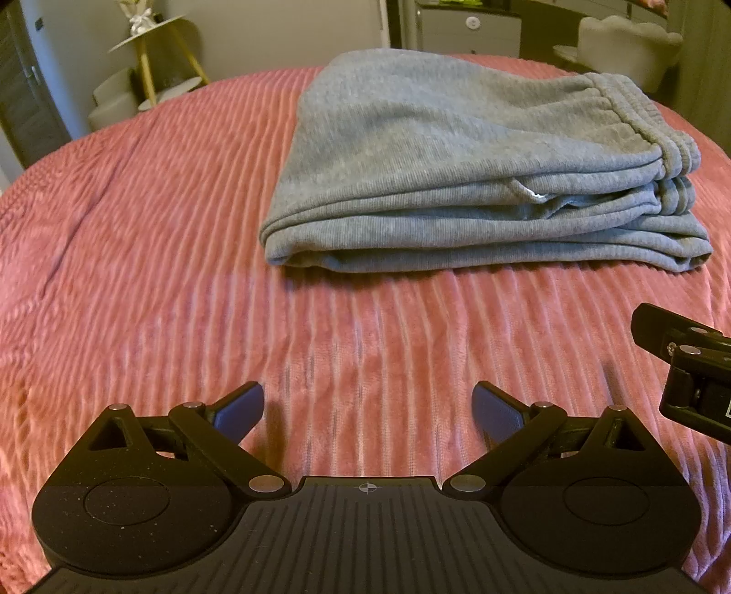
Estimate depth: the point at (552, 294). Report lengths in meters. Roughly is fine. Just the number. 0.18
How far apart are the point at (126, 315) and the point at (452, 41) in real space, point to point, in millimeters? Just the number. 1415
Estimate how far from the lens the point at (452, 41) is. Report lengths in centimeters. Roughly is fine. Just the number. 102
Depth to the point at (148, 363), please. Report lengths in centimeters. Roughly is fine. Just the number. 18
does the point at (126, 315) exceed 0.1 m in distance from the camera Yes.
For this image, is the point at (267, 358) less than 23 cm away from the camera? Yes.
